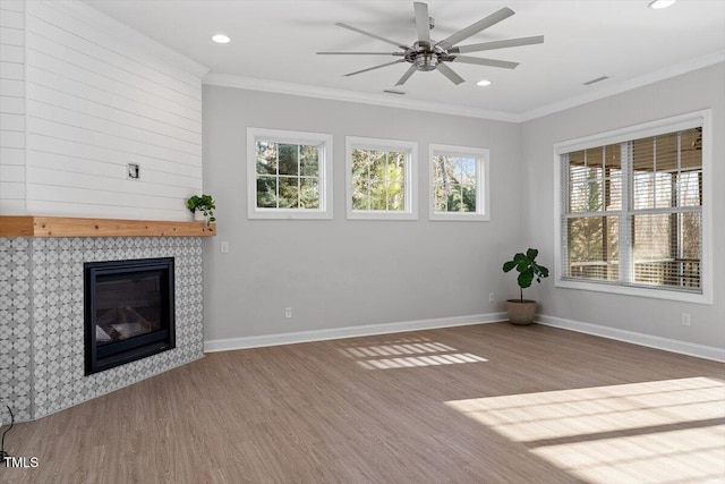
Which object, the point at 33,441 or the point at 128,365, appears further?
the point at 128,365

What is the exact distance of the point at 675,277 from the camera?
16.4 feet

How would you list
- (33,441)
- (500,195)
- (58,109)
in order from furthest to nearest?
1. (500,195)
2. (58,109)
3. (33,441)

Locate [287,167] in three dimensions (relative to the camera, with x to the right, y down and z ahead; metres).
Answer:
(-0.89, -0.88, 5.45)

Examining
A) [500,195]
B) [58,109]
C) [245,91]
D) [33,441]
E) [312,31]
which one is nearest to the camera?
[33,441]

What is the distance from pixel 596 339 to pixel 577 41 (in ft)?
10.9

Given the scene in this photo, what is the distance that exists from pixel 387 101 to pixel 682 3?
3149 mm

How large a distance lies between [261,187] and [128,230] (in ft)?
5.79

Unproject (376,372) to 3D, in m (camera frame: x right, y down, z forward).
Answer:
(0.13, 1.18, 4.21)

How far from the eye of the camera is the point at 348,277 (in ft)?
18.5

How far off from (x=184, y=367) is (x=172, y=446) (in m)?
1.75

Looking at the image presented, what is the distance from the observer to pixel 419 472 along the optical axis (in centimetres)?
240

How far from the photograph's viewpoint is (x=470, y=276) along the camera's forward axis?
21.2 feet

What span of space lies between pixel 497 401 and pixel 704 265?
2.89 metres

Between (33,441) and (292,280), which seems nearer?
(33,441)

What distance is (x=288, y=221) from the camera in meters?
5.33

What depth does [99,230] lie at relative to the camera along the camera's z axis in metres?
3.53

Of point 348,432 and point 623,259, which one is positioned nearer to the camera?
point 348,432

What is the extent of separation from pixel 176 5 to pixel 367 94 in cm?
264

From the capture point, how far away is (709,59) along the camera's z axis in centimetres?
456

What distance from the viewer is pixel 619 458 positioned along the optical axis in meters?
2.55

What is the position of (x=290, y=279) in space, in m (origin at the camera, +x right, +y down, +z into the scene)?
(-0.83, 0.43, 5.32)

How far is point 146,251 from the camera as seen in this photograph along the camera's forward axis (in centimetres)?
410
